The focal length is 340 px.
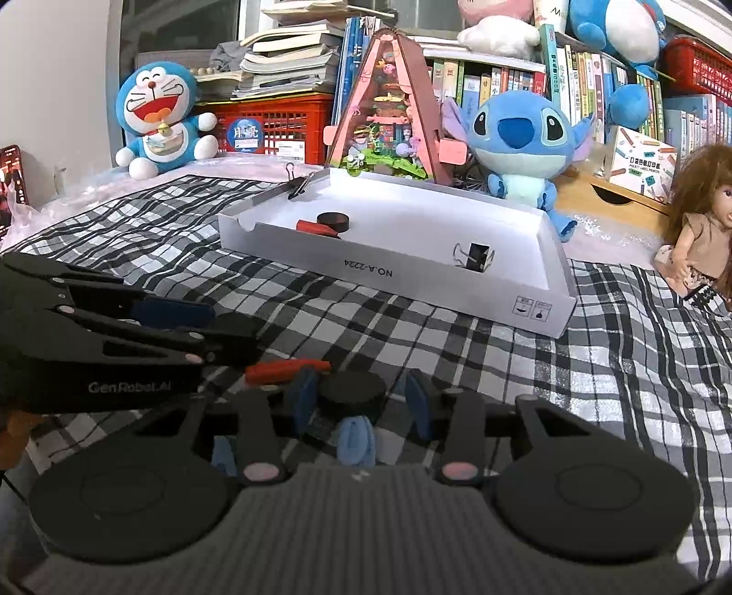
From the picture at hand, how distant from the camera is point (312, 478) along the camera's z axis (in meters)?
0.06

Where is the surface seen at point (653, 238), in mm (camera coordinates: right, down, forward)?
(455, -84, 383)

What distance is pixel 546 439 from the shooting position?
2.44 inches

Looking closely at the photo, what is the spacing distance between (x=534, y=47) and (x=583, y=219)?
1.055ft

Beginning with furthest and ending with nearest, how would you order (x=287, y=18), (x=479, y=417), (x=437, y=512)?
(x=287, y=18), (x=479, y=417), (x=437, y=512)

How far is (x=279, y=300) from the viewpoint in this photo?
0.766 ft

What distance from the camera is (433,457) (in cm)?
14.2

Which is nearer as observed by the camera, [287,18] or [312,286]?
[312,286]

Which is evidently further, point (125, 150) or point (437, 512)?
point (125, 150)

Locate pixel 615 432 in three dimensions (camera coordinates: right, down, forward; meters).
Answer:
(0.140, 0.078, 0.139)

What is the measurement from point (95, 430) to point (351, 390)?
14.0 centimetres

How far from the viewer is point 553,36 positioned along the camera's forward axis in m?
0.36

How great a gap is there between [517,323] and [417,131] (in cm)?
30.4

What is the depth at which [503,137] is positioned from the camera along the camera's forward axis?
0.36 m

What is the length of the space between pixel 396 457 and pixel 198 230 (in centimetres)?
28.5

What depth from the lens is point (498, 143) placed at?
0.37 metres

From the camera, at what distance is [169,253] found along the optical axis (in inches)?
11.08

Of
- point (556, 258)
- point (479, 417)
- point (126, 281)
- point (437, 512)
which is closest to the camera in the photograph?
point (437, 512)

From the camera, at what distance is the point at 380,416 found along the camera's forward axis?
0.16m

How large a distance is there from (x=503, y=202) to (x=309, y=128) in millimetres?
367

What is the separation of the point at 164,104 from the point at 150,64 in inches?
4.00

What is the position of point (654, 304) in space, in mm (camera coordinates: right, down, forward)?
(301, 13, 255)
